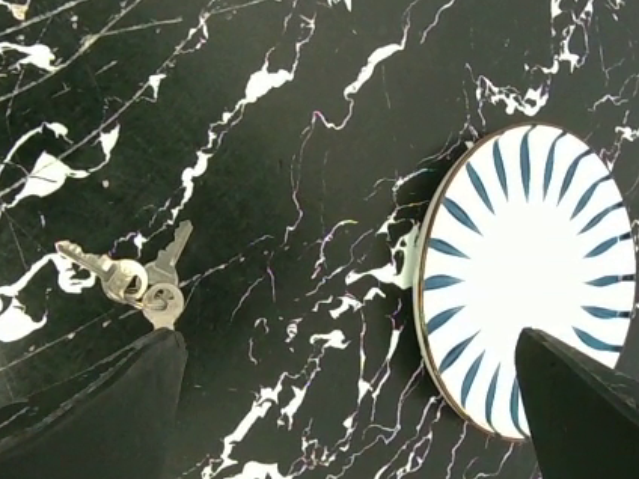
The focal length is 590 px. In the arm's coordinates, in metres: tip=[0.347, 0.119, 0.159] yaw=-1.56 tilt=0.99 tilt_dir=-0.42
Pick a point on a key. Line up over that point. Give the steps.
Key: pixel (160, 271)
Where the gripper would land: (184, 297)
Gap right in the image ≈ -0.011 m
Gap up in the image ≈ 0.012 m
Image right, in the arm's axes = (cos(yaw), sin(yaw)) = (cos(-1.56), sin(-1.56)) = (0.011, -1.000)
Image up, in the arm's axes = (-sin(yaw), cos(yaw)) = (1.000, 0.011)
Move = gap right × image right + gap up × image up = -0.011 × (0.011, -1.000) + 0.012 × (1.000, 0.011) = (0.012, 0.011) m
Goal = tip + move = (0.347, 0.119) + (0.012, 0.011) = (0.359, 0.130) m
Distance to move = √(0.012² + 0.011²) = 0.016 m
Lined up before moving (within 0.02 m)? 0.016 < 0.02, so yes
